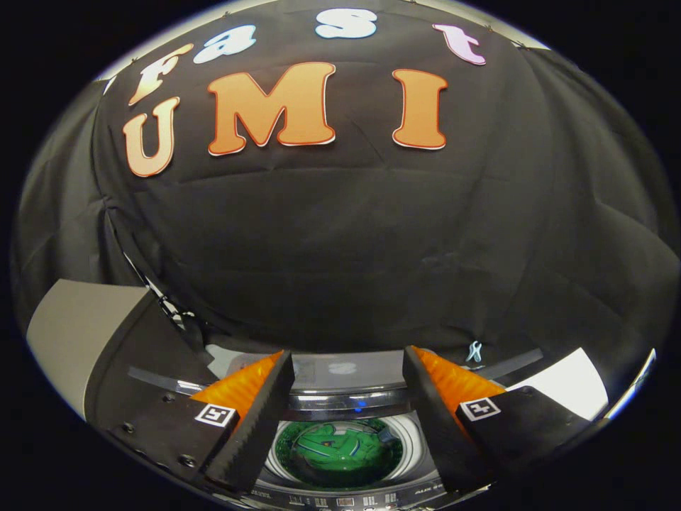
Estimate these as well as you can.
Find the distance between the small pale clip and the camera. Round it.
approximately 97 cm

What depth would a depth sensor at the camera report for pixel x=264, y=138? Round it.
approximately 54 cm

